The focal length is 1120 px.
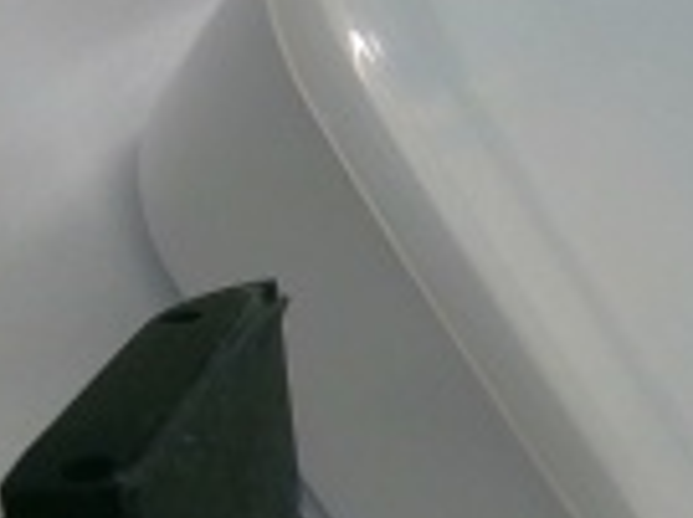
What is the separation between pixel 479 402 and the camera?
0.122 metres

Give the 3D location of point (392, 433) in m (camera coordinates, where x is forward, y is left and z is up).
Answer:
(0.138, -0.006, -0.022)

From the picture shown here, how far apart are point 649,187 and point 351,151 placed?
0.121 feet

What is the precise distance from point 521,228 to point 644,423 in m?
0.024

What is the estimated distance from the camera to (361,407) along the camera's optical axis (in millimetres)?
141

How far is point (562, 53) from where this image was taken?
0.128 metres

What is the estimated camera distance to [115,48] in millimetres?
178

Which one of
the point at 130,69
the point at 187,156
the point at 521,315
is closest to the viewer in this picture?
the point at 521,315

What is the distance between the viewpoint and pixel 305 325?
0.468 ft

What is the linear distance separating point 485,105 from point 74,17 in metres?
0.082

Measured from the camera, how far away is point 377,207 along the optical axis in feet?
0.377

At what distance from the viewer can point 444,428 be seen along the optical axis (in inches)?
5.08

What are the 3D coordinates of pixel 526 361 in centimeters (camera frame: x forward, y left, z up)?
(11.2, -1.8, -1.0)

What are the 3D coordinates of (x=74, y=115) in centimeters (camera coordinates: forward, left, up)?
(17.1, 3.8, 2.0)

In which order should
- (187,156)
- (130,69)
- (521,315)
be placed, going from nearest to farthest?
(521,315) < (187,156) < (130,69)

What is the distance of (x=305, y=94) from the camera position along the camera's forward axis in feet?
0.386

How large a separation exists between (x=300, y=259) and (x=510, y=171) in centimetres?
3.1

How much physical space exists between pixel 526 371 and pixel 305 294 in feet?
0.117

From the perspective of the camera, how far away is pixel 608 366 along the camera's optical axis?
0.114m

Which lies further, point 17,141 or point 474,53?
point 17,141

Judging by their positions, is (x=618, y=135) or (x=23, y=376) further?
(x=23, y=376)

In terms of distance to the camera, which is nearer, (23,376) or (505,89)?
(505,89)
